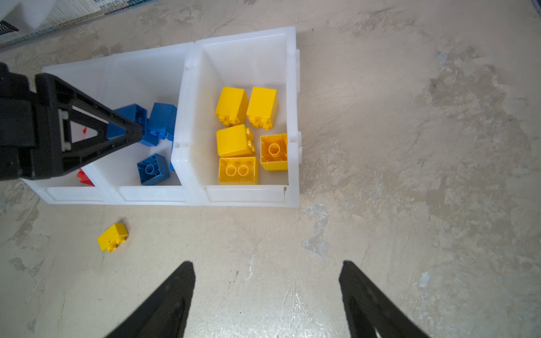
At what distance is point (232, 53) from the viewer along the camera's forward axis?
9.09 inches

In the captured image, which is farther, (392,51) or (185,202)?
(392,51)

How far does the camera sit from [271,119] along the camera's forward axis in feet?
0.818

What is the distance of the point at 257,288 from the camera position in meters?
0.228

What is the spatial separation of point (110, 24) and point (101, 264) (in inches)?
17.22

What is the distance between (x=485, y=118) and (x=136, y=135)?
0.394m

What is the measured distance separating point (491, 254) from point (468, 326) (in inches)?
2.76

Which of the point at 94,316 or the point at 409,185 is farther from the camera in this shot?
the point at 94,316

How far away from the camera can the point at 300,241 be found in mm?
231

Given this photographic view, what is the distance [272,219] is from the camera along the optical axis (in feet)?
0.797

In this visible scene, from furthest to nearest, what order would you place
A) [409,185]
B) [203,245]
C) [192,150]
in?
1. [203,245]
2. [409,185]
3. [192,150]

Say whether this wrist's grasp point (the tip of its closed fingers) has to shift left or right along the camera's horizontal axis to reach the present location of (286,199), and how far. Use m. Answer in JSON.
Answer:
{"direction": "right", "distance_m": 0.021}

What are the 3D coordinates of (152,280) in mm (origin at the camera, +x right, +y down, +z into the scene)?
(-154, 142, 254)

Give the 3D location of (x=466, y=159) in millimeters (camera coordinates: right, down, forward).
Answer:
(228, -7, 218)

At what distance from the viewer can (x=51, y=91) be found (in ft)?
0.426

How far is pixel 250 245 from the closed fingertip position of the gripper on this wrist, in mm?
154

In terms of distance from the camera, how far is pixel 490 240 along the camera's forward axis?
0.197 m

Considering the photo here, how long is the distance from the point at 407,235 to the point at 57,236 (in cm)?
49.4

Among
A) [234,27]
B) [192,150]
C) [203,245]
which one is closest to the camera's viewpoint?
[192,150]

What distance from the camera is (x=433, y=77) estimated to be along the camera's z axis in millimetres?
246

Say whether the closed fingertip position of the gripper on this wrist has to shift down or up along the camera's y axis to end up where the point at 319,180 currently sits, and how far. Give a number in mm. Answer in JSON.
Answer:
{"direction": "up", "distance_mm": 33}

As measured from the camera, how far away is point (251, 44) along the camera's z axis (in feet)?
0.721

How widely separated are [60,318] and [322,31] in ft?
1.786

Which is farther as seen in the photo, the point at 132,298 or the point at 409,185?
the point at 132,298

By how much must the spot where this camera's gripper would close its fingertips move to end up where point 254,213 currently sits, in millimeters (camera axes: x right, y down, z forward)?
(-16, 7, 155)

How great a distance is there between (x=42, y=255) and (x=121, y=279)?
0.498 ft

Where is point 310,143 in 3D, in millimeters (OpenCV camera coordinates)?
(58, -29, 256)
